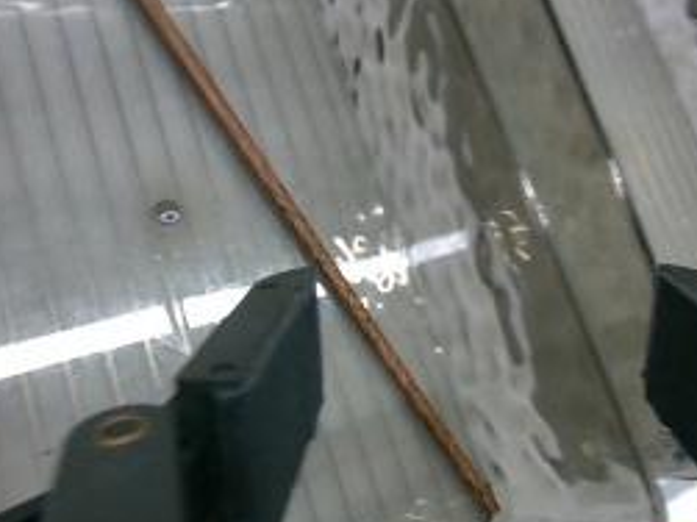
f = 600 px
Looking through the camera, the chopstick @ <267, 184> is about 0.21 metres away.
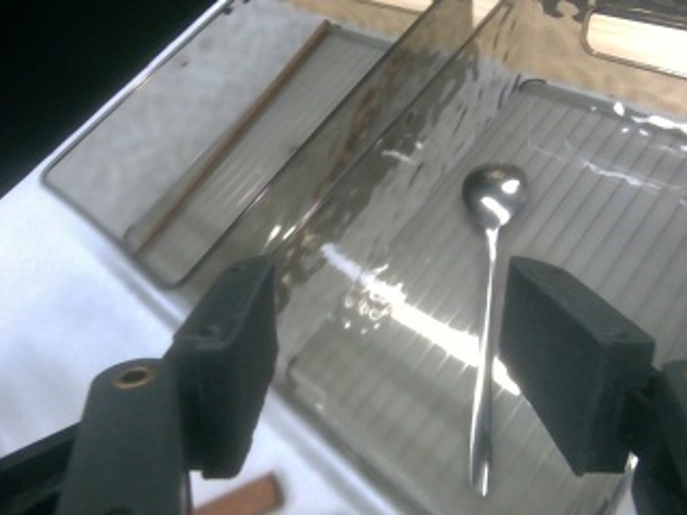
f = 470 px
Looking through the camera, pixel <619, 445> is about 0.07 metres away.
